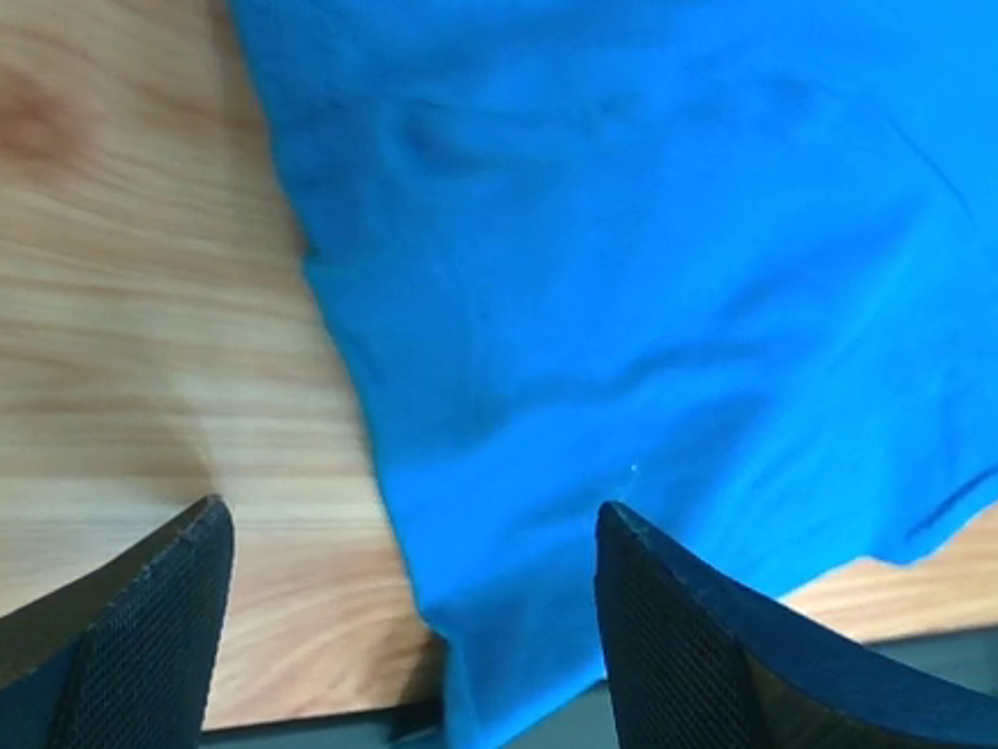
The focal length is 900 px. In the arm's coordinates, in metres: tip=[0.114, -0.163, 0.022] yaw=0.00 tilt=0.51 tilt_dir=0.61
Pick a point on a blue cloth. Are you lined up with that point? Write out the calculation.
Blue cloth: pixel (706, 162)
Where the gripper would land: (374, 472)
Offset right in the image: about 0.063 m
Offset up in the image: about 0.049 m
Image right, in the arm's axes = (cos(yaw), sin(yaw)) = (cos(0.00), sin(0.00)) = (1.000, 0.000)
Image up, in the arm's axes = (-sin(yaw), cos(yaw)) = (0.000, 1.000)
Move = offset right * image right + offset up * image up = 0.063 * (1.000, 0.000) + 0.049 * (0.000, 1.000) = (0.063, 0.049) m
Target = tip + move = (0.114, -0.163) + (0.063, 0.049) = (0.177, -0.114) m
Length of the move = sqrt(0.063^2 + 0.049^2) = 0.080 m
Lined up (within 0.02 m)? 0.080 >= 0.02, so no
